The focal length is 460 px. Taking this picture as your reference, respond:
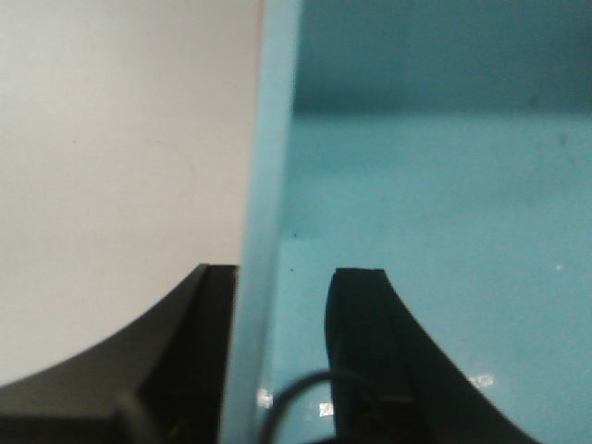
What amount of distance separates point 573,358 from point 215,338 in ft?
0.592

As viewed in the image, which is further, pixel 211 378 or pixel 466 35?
pixel 466 35

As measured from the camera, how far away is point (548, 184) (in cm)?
19.9

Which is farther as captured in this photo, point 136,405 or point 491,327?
point 491,327

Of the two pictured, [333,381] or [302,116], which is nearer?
[333,381]

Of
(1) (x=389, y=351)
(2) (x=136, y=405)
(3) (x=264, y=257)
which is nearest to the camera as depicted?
(2) (x=136, y=405)

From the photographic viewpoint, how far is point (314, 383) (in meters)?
0.222

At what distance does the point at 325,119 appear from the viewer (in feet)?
0.705

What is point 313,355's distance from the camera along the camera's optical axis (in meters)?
0.211

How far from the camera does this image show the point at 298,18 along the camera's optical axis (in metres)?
0.214

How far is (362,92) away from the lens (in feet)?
0.684

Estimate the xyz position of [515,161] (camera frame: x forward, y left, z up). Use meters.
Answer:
(0.200, -0.101, 0.017)

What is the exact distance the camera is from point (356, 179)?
213 millimetres

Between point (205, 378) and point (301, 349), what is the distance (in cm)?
14.3

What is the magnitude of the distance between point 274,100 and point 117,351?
0.155m

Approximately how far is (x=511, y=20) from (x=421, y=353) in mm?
174

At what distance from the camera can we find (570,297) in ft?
0.644

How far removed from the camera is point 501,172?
0.656 feet

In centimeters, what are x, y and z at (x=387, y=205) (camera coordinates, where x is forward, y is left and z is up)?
(21.0, -4.7, -0.2)

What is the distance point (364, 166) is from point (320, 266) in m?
0.051

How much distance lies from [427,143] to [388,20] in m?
0.057

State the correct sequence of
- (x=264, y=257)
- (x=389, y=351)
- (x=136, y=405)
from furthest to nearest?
1. (x=264, y=257)
2. (x=389, y=351)
3. (x=136, y=405)

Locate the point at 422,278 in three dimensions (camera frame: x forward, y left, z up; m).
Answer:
(0.207, -0.062, -0.035)
